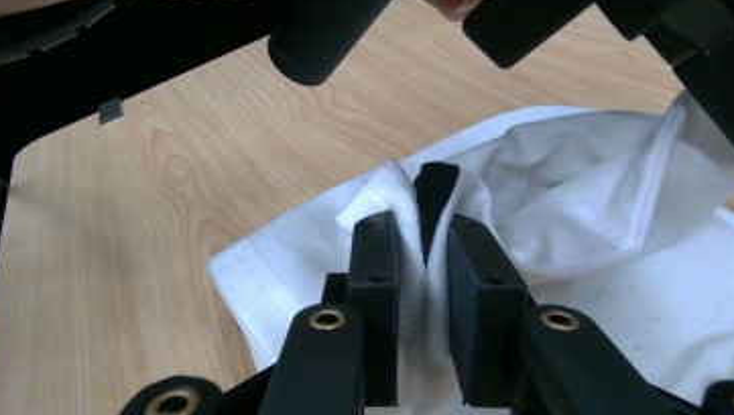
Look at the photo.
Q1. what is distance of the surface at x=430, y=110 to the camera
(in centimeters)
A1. Estimated at 29.3 cm.

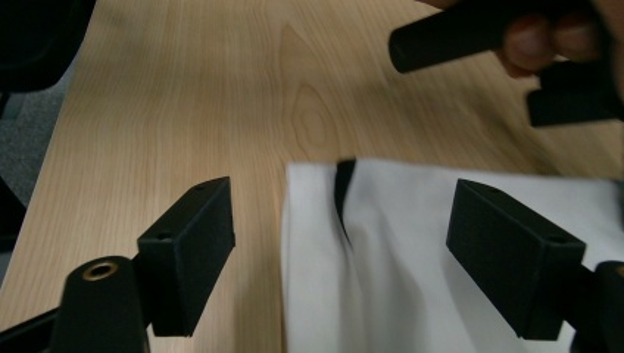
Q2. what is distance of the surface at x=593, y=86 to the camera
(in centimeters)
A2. Estimated at 11.9 cm.

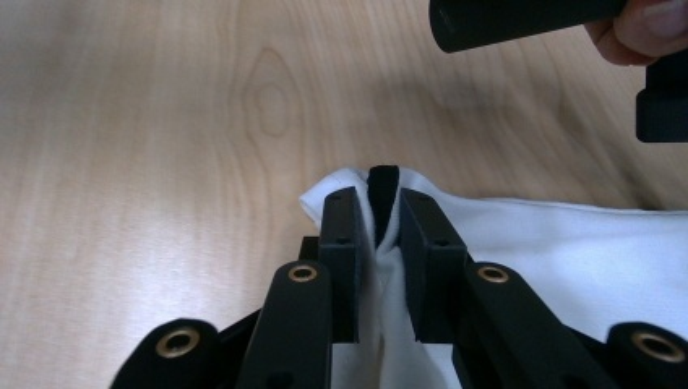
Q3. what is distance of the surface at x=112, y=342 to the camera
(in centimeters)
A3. Estimated at 9.4 cm.

